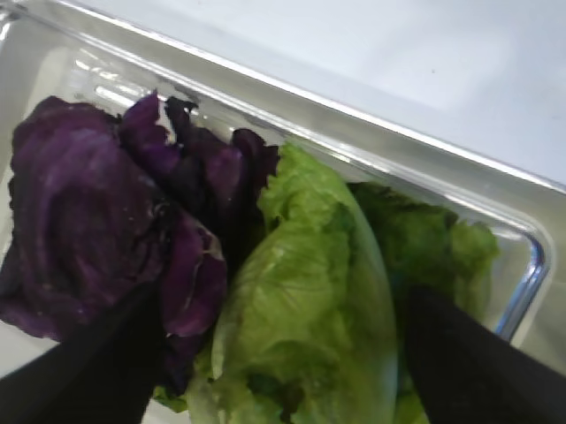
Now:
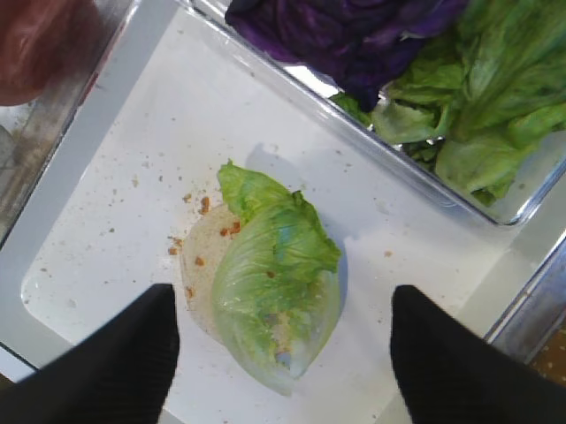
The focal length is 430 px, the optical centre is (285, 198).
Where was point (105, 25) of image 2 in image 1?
out of view
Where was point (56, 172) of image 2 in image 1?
out of view
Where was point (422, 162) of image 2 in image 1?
out of view
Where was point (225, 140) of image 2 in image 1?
out of view
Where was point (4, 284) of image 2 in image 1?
out of view
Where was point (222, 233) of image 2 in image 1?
out of view
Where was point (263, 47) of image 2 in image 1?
[43, 331]
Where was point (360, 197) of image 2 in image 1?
out of view
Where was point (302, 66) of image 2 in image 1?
hidden
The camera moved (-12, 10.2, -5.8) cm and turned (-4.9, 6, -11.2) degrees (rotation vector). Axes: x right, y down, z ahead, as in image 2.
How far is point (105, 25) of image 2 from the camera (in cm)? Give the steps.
In image 1: out of view, so can't triangulate
Depth ~ 25.4 cm
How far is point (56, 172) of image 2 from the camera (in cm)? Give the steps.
In image 1: out of view, so can't triangulate
Depth ~ 25.5 cm
